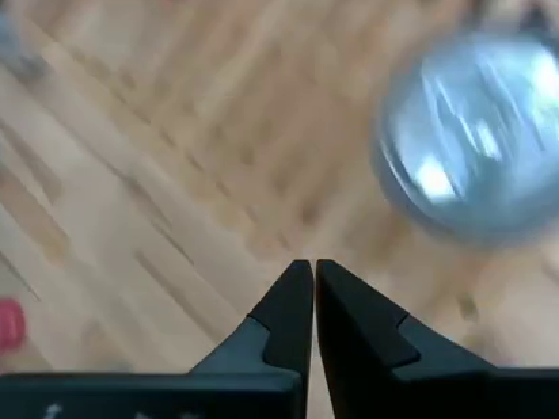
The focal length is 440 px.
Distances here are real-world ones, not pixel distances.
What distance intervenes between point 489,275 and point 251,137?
6.00 inches

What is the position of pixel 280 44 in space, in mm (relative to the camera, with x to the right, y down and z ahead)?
(0, -101, 267)

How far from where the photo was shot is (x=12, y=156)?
0.571 metres

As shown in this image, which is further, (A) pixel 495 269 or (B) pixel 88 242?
(B) pixel 88 242

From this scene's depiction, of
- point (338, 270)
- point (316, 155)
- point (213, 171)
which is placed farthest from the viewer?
point (213, 171)

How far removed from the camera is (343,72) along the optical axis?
0.252 m

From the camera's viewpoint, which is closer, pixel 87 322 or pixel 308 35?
pixel 308 35

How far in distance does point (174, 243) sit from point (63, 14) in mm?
242

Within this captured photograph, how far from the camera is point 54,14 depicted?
33.3 centimetres

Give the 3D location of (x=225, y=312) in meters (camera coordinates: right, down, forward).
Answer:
(-0.055, 0.105, 0.452)

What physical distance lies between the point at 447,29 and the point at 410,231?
109 millimetres

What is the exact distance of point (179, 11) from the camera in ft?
0.951

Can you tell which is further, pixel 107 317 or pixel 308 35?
pixel 107 317

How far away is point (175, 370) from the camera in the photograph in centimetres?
46.8

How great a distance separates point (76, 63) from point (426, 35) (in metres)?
0.245

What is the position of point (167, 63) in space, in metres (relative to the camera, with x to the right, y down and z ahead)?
(-0.075, -0.098, 0.293)

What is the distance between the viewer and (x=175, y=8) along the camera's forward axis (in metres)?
0.291

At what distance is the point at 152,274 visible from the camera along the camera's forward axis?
48.5cm

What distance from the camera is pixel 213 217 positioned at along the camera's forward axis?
0.903 feet

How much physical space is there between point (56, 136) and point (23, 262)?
0.165m

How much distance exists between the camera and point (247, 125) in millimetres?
270

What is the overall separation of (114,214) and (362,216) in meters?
0.355

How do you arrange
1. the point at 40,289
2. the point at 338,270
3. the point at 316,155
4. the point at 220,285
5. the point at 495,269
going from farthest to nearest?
1. the point at 40,289
2. the point at 220,285
3. the point at 316,155
4. the point at 495,269
5. the point at 338,270
